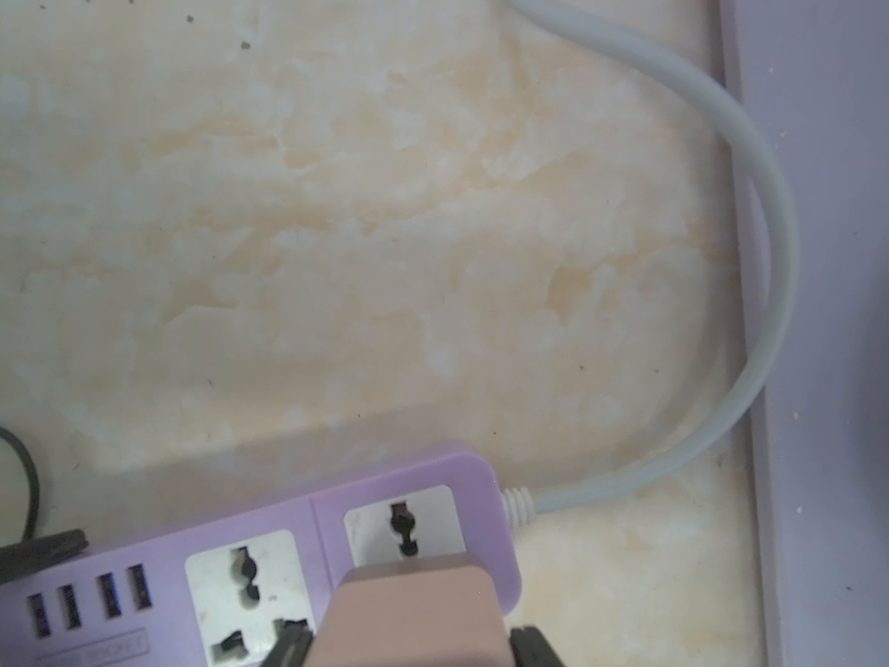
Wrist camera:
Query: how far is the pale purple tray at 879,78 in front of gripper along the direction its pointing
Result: That'd be 4.7 inches.
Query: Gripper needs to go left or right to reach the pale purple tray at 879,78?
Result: Right.
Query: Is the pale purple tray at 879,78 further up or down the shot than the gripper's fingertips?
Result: The pale purple tray at 879,78 is further up in the shot.
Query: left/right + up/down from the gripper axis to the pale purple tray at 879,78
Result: It's 6.5 inches to the right and 4.3 inches up in the gripper's frame.
